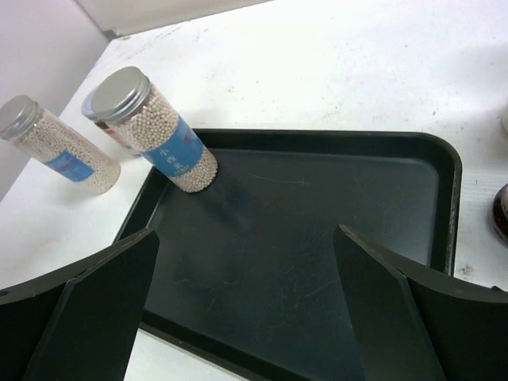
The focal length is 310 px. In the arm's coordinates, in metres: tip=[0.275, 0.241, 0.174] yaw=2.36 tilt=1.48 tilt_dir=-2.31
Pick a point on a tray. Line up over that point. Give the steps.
Tray: at (246, 293)
Going straight down, the gripper lands at: (322, 307)
Offset right in the picture ≈ -0.071 m
Offset up in the picture ≈ 0.021 m
Picture right, in the arm's axes = (cos(yaw), sin(yaw)) = (cos(2.36), sin(2.36)) = (-0.710, 0.704)
Picture up, in the arm's axes = (-sin(yaw), cos(yaw)) = (-0.704, -0.710)
Move = offset right · picture right + offset up · picture up = -0.071 · (-0.710, 0.704) + 0.021 · (-0.704, -0.710) = (0.036, -0.065) m
Goal = tip + move = (0.275, 0.241) + (0.036, -0.065) = (0.311, 0.176) m
Length of the move = √(0.036² + (-0.065)²) = 0.074 m
Already lined up (within 0.02 m)? 0.074 ≥ 0.02, so no
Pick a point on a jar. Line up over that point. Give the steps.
Jar: at (28, 126)
Going straight down, the gripper lands at: (322, 307)
Offset right in the picture ≈ -0.281 m
Offset up in the picture ≈ 0.198 m
Picture right, in the arm's axes = (cos(yaw), sin(yaw)) = (cos(2.36), sin(2.36)) = (-0.710, 0.704)
Picture up, in the arm's axes = (-sin(yaw), cos(yaw)) = (-0.704, -0.710)
Move = offset right · picture right + offset up · picture up = -0.281 · (-0.710, 0.704) + 0.198 · (-0.704, -0.710) = (0.060, -0.338) m
Goal = tip + move = (0.275, 0.241) + (0.060, -0.338) = (0.335, -0.097) m
Length of the move = √(0.060² + (-0.338)²) = 0.343 m
Already lined up (within 0.02 m)? 0.343 ≥ 0.02, so no
